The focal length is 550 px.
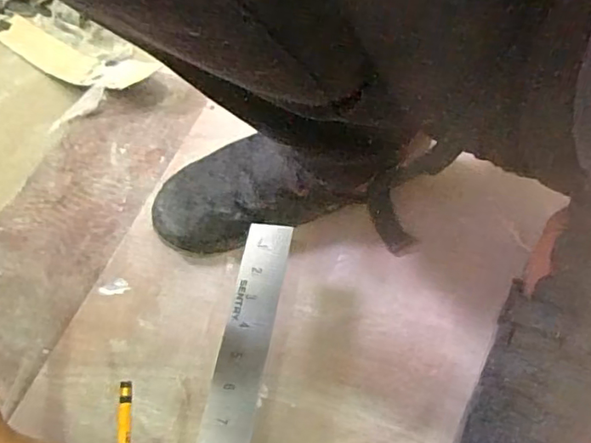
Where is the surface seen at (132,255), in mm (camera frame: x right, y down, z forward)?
(-155, 36, 539)

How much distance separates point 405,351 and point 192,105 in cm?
40.7

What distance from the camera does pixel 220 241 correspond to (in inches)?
20.49

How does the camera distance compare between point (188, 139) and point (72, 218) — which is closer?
point (72, 218)

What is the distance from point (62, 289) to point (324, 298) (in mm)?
248

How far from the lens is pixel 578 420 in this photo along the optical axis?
36.1 centimetres

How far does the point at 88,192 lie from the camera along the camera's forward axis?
611 mm

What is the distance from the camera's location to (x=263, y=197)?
0.514 meters

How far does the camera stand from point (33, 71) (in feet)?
2.692

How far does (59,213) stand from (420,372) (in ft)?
1.319

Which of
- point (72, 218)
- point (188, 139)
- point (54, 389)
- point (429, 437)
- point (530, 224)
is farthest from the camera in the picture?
point (188, 139)

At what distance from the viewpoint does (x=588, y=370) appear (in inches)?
14.53

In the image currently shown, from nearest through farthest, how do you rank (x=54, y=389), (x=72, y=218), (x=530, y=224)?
(x=54, y=389) → (x=530, y=224) → (x=72, y=218)

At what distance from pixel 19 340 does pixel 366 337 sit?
12.13 inches

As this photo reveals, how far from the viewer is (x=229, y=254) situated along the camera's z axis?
0.534 m

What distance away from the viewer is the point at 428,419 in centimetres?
41.7

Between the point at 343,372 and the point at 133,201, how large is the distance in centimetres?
29.4

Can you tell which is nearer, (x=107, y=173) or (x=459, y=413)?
(x=459, y=413)

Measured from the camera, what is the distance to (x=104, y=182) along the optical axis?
0.619 m

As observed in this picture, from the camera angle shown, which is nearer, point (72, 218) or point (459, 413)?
point (459, 413)

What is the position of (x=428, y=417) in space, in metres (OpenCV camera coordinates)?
(0.107, 0.157, 0.418)

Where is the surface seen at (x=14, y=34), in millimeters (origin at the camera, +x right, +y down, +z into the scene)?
(-432, -281, 926)

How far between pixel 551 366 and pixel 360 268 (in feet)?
0.640
